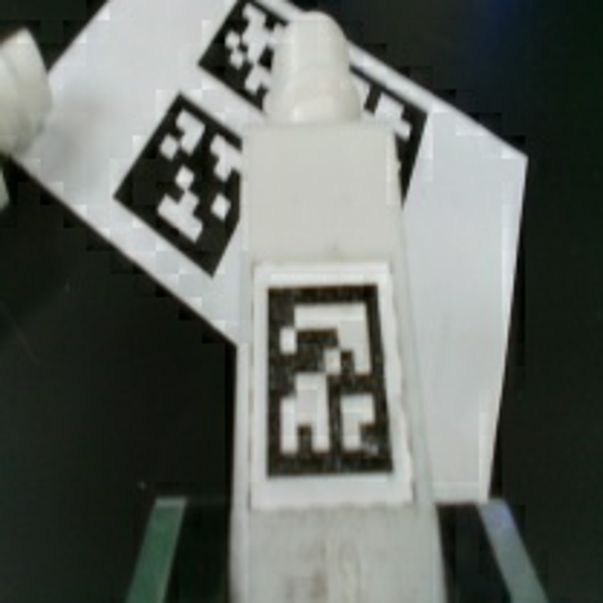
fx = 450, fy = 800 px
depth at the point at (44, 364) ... 15.8 cm
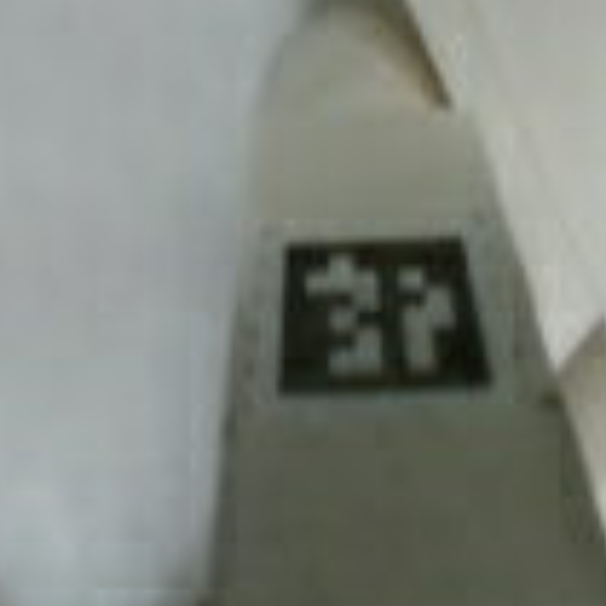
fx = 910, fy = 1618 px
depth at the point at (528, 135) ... 12.6 cm
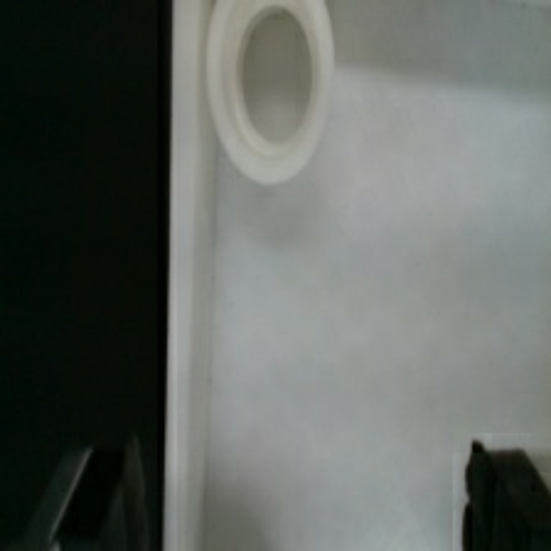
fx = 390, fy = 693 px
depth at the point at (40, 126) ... 13.4 cm
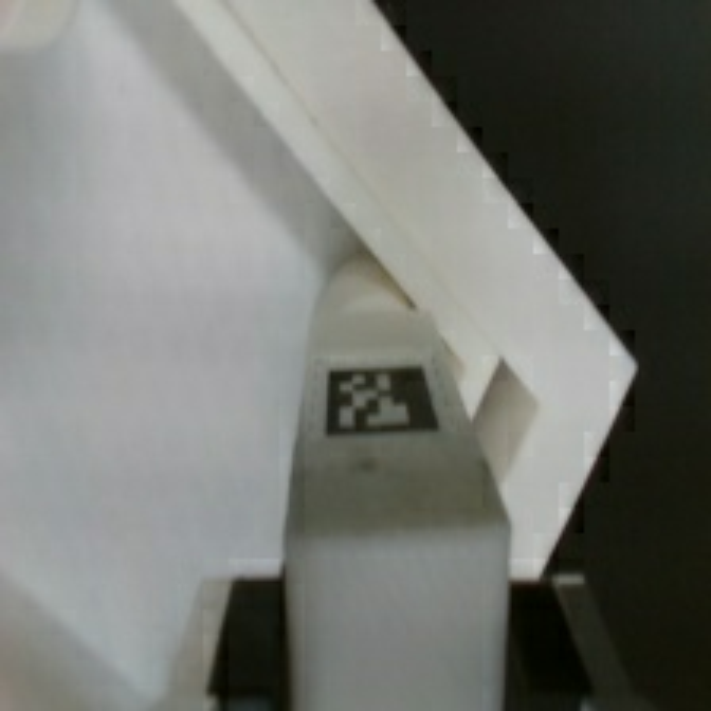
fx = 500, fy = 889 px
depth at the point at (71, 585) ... 17.4 cm
